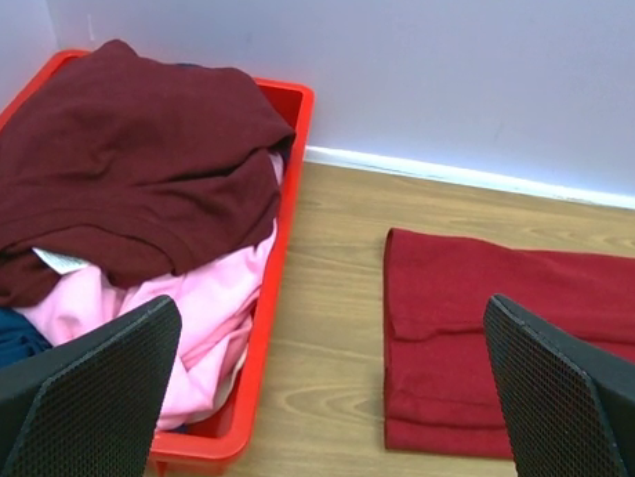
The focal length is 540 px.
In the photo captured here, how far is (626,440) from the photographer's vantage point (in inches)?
2.83

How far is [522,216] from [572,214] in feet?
0.225

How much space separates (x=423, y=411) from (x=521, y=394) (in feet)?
1.110

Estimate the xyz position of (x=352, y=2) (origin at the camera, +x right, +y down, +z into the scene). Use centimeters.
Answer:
(3.7, -24.3, 55.4)

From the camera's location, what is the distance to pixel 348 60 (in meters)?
0.603

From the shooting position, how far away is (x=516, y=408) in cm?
12.1

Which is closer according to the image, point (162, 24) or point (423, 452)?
point (423, 452)

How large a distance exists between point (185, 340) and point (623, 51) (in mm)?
521

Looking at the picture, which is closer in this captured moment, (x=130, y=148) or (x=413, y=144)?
(x=130, y=148)

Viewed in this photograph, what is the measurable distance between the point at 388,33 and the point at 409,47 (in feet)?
0.090

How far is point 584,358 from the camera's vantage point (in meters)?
0.094

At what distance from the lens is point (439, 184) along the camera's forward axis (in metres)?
0.657

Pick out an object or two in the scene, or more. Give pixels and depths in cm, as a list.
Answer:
- pink shirt (203,318): 41.4 cm
- maroon shirt (113,159): 44.2 cm

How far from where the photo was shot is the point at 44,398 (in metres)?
0.089

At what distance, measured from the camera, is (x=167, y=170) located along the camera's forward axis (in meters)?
0.442

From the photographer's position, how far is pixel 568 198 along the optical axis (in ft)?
2.178

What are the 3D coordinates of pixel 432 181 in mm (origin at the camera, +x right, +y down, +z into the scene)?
(142, -70, 660)

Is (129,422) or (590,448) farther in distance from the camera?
(129,422)
